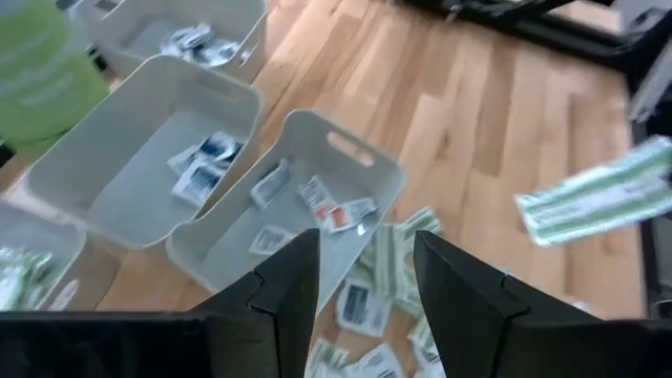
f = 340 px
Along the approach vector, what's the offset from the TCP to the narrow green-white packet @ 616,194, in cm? 9.3
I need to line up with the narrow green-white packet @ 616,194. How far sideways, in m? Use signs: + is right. 0.157
